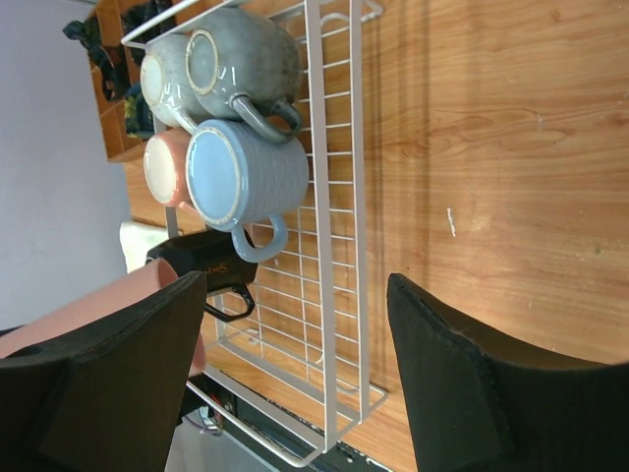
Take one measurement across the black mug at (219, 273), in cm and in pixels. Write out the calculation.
Actual size ≈ 12.3 cm
Opposite edges: (176, 237), (254, 302)
Apparent size = √((254 − 176)² + (302 − 237)²) = 102 px
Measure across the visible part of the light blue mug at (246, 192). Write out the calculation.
Actual size ≈ 11.4 cm
Opposite edges: (186, 175), (295, 207)
Apparent size = √((295 − 186)² + (207 − 175)²) = 114 px
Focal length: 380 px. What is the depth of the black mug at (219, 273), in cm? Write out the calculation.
Distance from the camera = focal length × actual size ÷ apparent size = 380 × 12.3 ÷ 102 = 45.8 cm
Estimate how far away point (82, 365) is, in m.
0.07
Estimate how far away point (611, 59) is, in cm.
24.5
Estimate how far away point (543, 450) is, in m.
0.06
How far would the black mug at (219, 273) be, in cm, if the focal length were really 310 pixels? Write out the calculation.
Distance from the camera = focal length × actual size ÷ apparent size = 310 × 12.3 ÷ 102 = 37.4 cm
